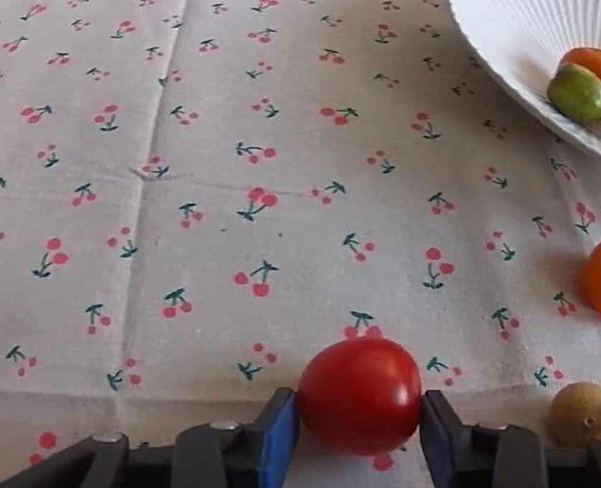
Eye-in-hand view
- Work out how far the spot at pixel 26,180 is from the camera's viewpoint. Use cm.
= 21.9
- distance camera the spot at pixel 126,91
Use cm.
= 25.5
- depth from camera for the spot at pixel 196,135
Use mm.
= 240
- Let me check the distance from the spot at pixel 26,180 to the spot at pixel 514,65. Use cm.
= 25.2
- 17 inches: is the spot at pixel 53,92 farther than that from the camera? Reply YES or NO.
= NO
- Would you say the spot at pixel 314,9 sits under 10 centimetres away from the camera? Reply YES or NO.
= NO
